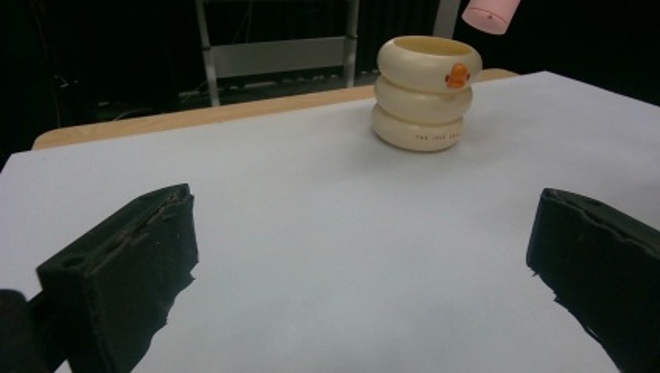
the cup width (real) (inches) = 3.7
